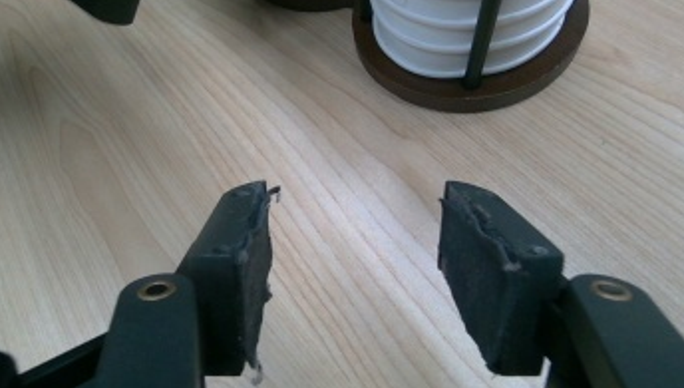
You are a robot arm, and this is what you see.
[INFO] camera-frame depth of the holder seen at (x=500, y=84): 18.7 centimeters
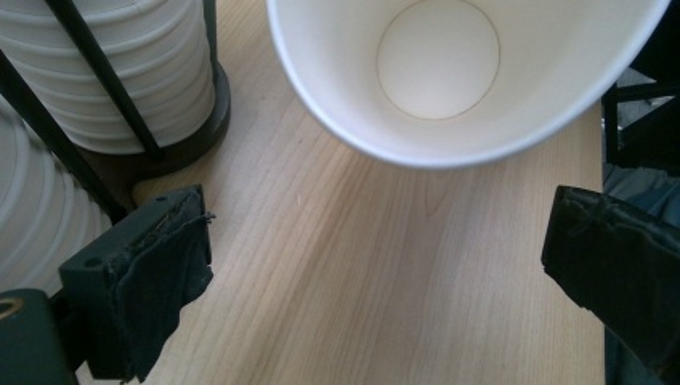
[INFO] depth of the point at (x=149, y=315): 6.7 centimeters
